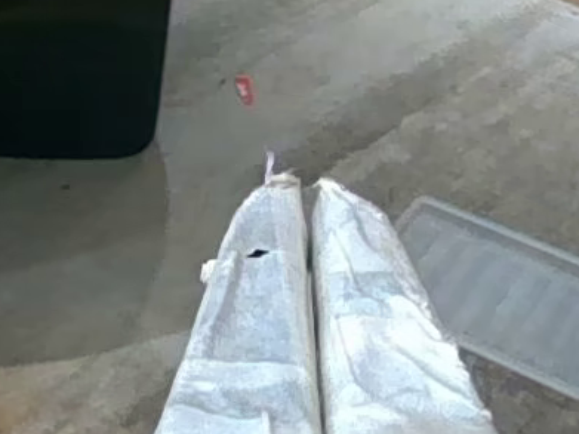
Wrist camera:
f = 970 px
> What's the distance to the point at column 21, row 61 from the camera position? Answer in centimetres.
About 109.3cm.
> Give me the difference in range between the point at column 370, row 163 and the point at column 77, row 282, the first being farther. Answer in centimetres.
About 17.4cm.
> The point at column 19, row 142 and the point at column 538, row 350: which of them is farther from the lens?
The point at column 19, row 142.
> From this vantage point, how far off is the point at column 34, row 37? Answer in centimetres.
About 107.1cm.
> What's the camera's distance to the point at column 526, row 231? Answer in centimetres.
About 112.1cm.
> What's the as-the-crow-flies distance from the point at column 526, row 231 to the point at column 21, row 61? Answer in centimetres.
About 61.3cm.
